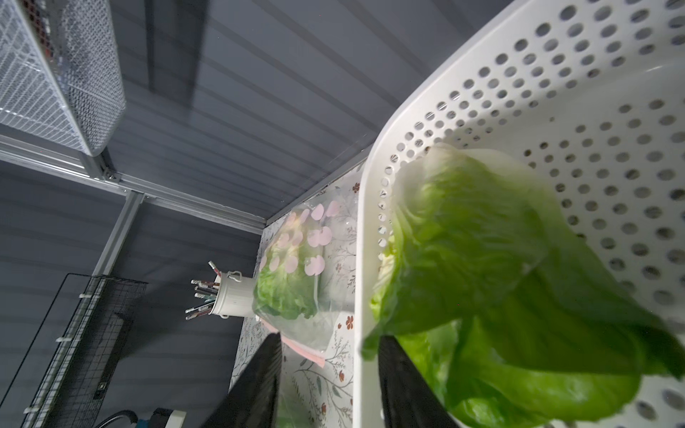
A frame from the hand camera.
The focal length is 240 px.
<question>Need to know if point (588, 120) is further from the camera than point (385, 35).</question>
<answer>no</answer>
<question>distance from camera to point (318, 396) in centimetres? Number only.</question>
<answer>33.7</answer>
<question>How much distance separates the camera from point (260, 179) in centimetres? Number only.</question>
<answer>59.8</answer>
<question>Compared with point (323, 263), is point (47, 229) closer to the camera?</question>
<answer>no</answer>
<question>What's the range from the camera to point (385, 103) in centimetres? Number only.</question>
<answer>34.6</answer>
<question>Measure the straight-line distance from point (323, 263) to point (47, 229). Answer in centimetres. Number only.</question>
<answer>70.1</answer>
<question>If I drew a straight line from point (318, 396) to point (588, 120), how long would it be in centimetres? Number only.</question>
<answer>39.9</answer>
